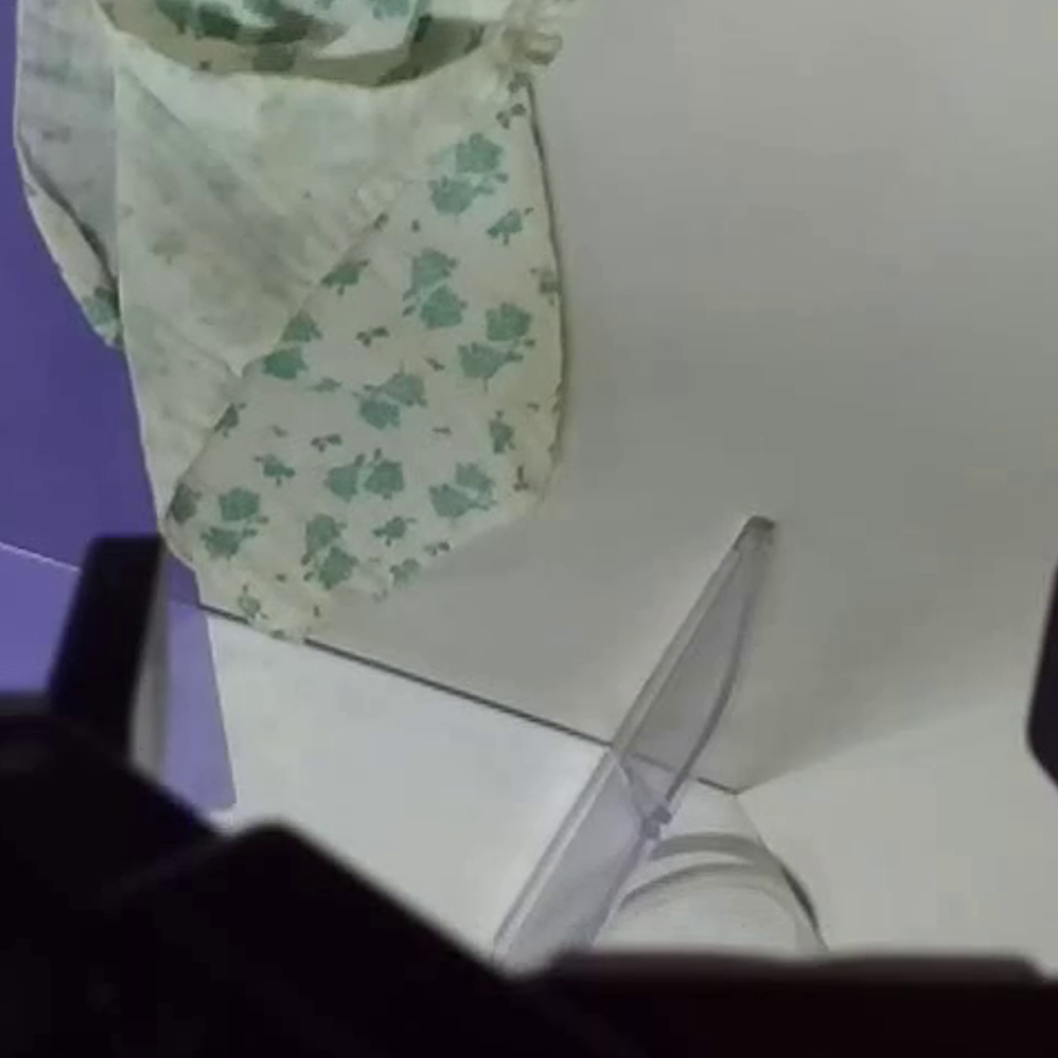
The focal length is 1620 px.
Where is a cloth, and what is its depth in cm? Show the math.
Location: (293, 18)
Edges: (17, 118), (535, 134)
Size in the image = √((535 - 17)² + (134 - 118)²) = 518 px
True size ≈ 15.7 cm
Distance = focal length × true size / size in the image = 1620 × 15.7 / 518 = 49.1 cm
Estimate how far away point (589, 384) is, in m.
0.542
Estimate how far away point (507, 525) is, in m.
0.562
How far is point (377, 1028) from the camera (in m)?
0.082
